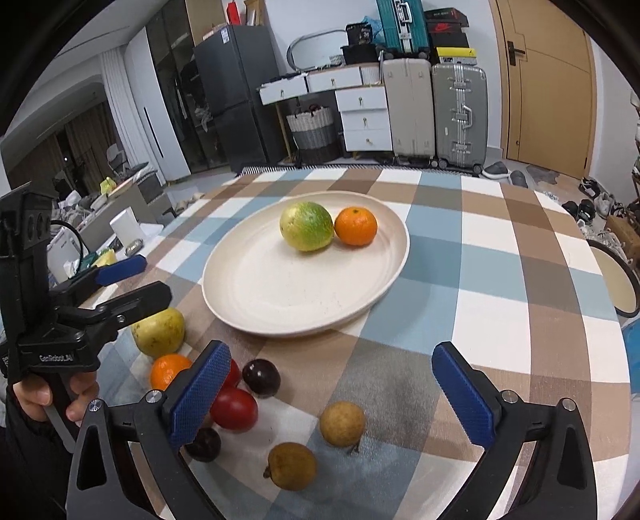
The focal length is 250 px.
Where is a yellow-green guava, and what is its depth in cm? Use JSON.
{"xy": [306, 226], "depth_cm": 21.4}
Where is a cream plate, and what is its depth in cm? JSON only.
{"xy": [280, 296], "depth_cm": 21.1}
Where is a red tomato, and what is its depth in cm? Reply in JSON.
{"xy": [234, 408], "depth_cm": 12.1}
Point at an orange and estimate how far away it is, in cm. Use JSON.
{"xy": [355, 226], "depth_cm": 21.8}
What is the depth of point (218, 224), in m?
0.351
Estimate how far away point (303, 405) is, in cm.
14.2
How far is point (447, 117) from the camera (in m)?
1.150
